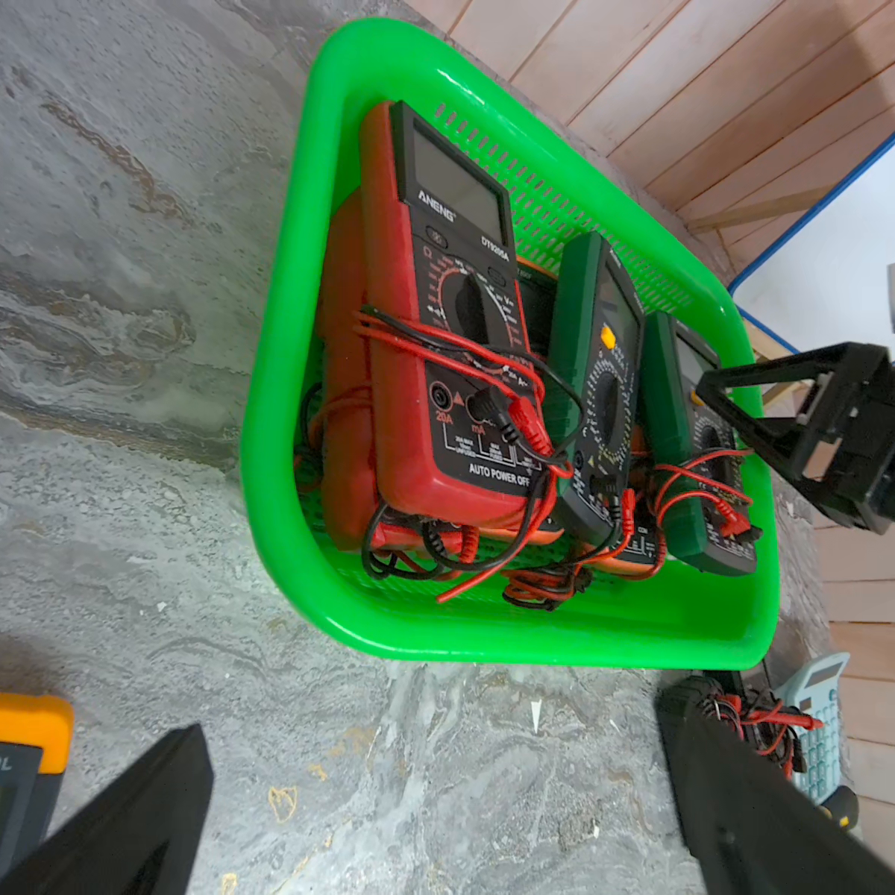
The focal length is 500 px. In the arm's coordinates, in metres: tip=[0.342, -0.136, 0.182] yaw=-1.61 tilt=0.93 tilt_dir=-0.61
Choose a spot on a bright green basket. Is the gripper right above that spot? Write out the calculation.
Bright green basket: pixel (429, 76)
Spot straight below the gripper: (225, 666)
Gap right in the picture ≈ 0.043 m
Gap up in the picture ≈ 0.254 m
Picture right, in the arm's axes = (cos(yaw), sin(yaw)) = (cos(-1.61), sin(-1.61)) = (-0.039, -0.999)
Picture up, in the arm's axes = (-sin(yaw), cos(yaw)) = (0.999, -0.039)
Move = gap right × picture right + gap up × picture up = 0.043 × (-0.039, -0.999) + 0.254 × (0.999, -0.039) = (0.252, -0.053) m
New position = tip + move = (0.342, -0.136) + (0.252, -0.053) = (0.594, -0.189) m
Length of the move = √(0.252² + (-0.053)²) = 0.258 m
Lined up (within 0.02 m)? 0.258 ≥ 0.02, so no
